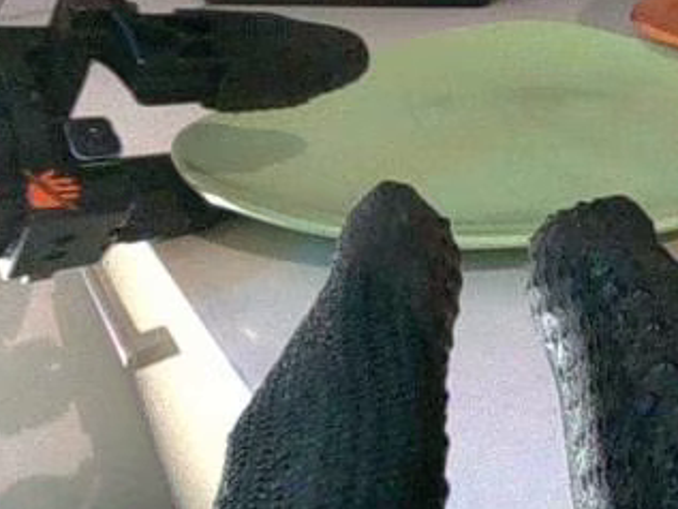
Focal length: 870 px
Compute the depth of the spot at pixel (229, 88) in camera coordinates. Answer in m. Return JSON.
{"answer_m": 0.289}
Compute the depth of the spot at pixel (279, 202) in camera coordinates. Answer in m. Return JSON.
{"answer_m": 0.278}
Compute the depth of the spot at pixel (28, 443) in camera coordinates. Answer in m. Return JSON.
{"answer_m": 0.888}
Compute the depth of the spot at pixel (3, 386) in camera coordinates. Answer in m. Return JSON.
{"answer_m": 0.860}
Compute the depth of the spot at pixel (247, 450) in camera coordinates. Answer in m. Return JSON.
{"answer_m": 0.068}
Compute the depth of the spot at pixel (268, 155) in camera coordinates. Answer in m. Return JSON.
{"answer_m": 0.320}
